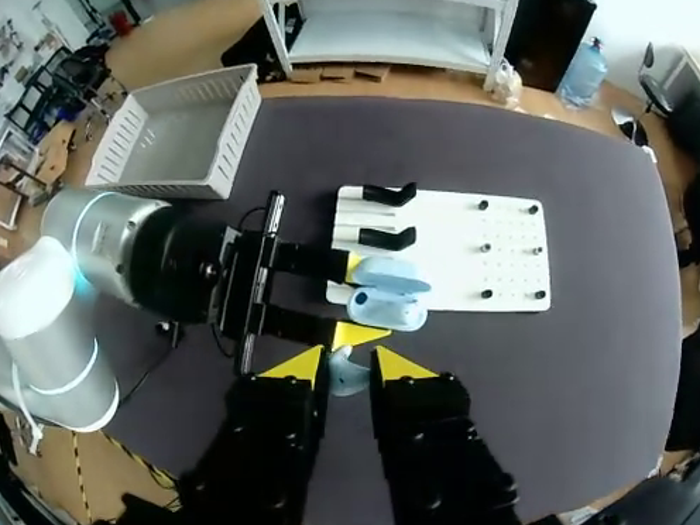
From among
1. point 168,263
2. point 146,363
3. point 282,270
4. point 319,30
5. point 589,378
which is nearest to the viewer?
point 168,263

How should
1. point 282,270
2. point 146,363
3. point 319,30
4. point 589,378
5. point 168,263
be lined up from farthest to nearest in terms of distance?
1. point 319,30
2. point 146,363
3. point 589,378
4. point 282,270
5. point 168,263

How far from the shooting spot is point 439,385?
0.08 m

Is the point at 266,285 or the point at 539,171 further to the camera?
the point at 539,171

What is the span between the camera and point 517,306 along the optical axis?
337 mm

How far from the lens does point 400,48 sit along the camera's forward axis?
124.9cm

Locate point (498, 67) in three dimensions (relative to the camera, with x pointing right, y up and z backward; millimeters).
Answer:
(754, 981, -1134)

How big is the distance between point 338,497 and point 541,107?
182.4 centimetres

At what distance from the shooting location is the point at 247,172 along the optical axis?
1.424 feet

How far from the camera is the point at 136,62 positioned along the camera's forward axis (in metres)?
1.82

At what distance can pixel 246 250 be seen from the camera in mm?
197

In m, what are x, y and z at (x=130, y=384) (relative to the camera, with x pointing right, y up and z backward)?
(-0.357, -0.206, -0.359)

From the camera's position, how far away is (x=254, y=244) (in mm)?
196

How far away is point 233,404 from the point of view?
0.221ft

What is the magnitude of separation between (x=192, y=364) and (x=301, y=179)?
311 millimetres

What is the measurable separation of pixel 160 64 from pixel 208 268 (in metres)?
2.74

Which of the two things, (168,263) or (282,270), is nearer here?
(168,263)

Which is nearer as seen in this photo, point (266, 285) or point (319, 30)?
point (266, 285)

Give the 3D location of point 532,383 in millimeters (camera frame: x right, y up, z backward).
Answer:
(235, -162, -314)

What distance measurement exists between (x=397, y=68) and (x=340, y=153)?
4.424 ft

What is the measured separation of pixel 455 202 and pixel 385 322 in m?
0.26

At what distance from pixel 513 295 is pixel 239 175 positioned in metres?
0.43

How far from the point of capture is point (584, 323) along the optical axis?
0.32 meters
